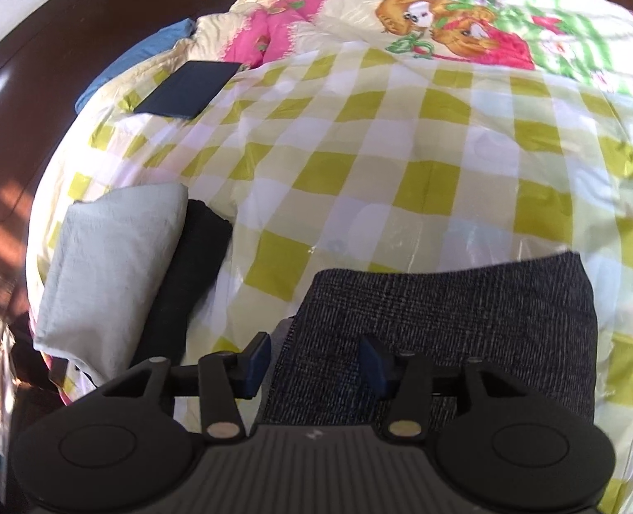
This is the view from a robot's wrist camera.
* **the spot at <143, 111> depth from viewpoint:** 51.1 centimeters
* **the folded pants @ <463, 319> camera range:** 14.3 centimeters
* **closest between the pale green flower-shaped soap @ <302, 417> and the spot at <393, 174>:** Not found
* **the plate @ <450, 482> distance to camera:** No plate in view
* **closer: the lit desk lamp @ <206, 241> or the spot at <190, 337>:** Not in this picture
